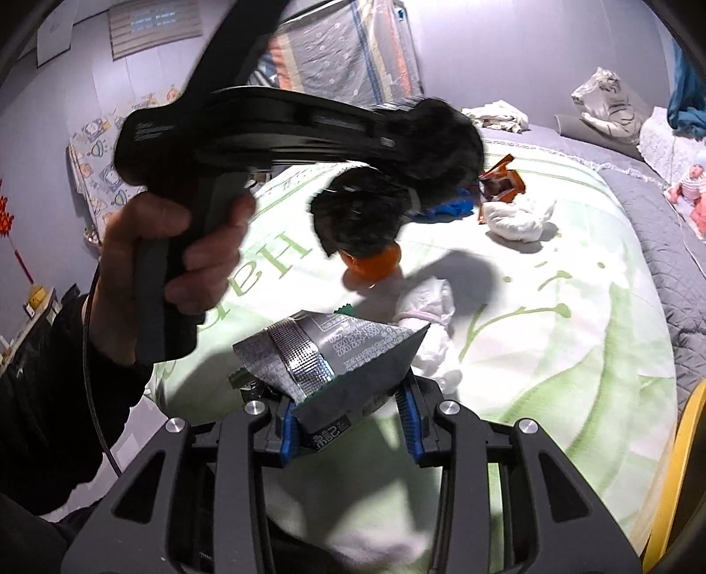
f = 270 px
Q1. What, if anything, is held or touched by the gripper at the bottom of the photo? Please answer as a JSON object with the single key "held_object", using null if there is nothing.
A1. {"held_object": "silver foil packet"}

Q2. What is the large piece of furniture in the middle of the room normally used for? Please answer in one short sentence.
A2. It is normally used for sleeping or resting.

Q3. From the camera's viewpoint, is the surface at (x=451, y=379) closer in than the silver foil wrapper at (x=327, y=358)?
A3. No.

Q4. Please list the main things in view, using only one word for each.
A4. Bed, hand, gripper, packet, curtain, wall

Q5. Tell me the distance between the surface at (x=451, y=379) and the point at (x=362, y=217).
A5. Approximately 109 mm.

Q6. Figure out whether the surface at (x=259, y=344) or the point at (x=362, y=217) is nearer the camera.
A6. The surface at (x=259, y=344).

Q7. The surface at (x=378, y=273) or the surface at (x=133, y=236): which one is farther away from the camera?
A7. The surface at (x=378, y=273).

